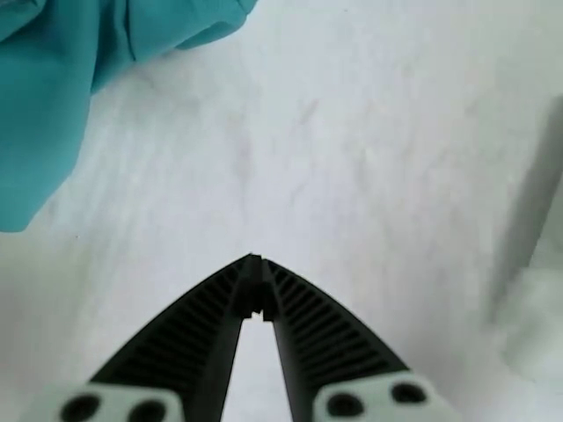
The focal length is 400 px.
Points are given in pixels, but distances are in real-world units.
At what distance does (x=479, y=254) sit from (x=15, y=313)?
9.35 inches

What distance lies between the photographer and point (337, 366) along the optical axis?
0.086m

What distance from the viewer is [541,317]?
0.219 m

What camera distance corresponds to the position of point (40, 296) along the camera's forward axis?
0.197m

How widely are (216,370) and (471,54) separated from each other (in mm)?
172

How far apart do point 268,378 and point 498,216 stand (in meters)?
0.148

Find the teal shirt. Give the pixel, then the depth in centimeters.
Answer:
(53, 78), 13.6 centimeters

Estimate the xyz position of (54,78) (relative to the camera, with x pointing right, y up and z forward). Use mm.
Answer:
(-77, 45, 136)

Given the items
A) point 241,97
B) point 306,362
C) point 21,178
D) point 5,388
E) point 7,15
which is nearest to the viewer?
point 306,362

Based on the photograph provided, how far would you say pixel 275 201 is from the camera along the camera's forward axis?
0.193m

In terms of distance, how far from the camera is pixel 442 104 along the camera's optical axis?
0.185 meters

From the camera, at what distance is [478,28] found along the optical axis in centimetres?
17.8

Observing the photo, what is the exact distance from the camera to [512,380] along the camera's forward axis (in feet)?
0.751

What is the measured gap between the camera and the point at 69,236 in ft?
0.626

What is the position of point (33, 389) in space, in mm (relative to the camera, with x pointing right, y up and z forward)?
(-131, -95, 210)

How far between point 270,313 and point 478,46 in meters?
0.153

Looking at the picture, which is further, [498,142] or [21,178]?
[498,142]

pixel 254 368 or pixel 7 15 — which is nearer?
pixel 7 15
